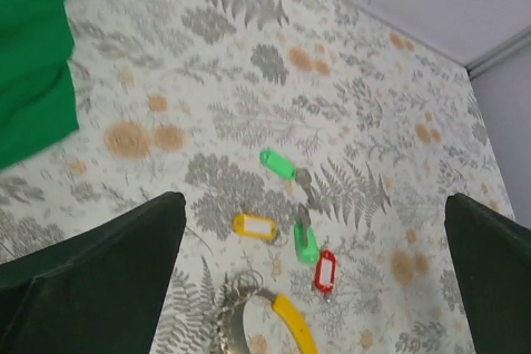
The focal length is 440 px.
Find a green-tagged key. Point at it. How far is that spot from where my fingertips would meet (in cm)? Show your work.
Where the fingertips would meet: at (312, 202), depth: about 14.9 cm
Green-tagged key: at (277, 164), depth: about 49.3 cm
Ahead = object depth - fingertip depth = 49.3 - 14.9 = 34.4 cm
Right of the fingertips: about -4.8 cm
Down from the fingertips: about 0.0 cm
Total distance = sqrt(ahead^2 + right^2 + down^2) = sqrt(34.4^2 + (-4.8)^2 + 0.0^2) = 34.7 cm
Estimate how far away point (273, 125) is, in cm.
51.9
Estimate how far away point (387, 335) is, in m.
0.493
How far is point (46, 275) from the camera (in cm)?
8.0
